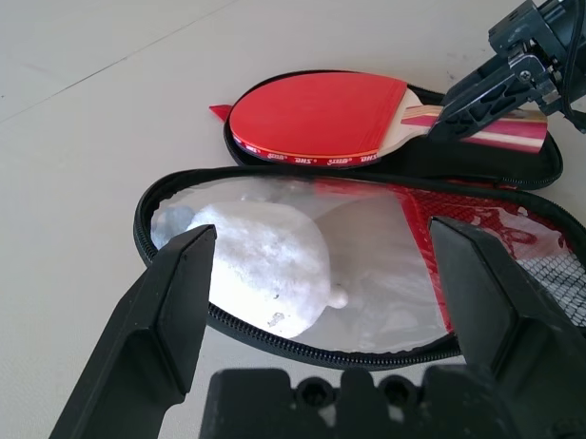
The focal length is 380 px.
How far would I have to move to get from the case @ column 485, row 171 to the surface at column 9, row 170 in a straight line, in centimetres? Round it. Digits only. 38
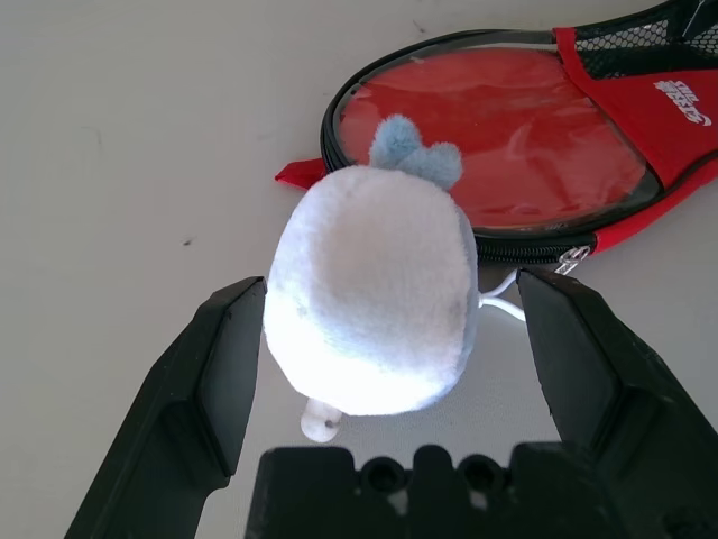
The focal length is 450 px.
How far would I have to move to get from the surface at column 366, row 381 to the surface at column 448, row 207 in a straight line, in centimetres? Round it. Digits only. 6
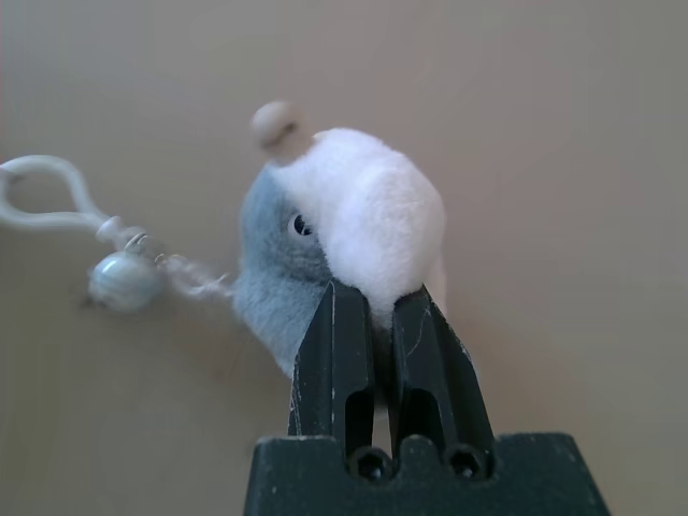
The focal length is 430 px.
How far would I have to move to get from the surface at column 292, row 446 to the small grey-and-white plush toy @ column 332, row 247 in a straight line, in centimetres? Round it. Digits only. 6
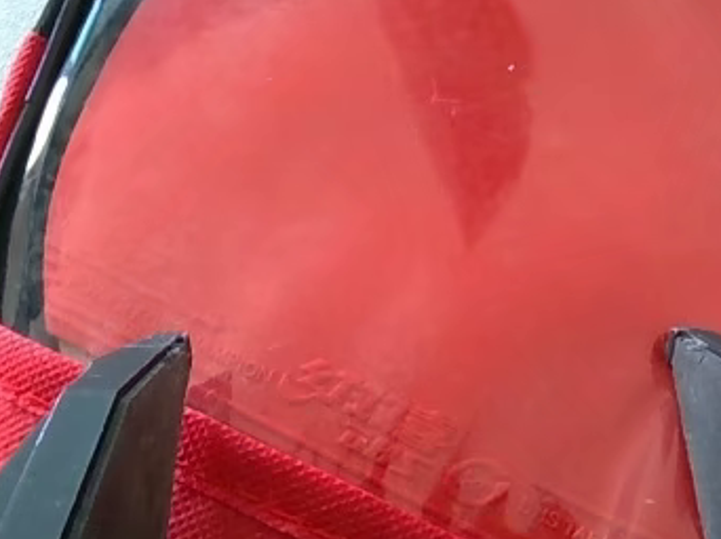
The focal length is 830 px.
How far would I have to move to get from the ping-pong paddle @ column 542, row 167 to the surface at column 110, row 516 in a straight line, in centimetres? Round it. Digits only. 9
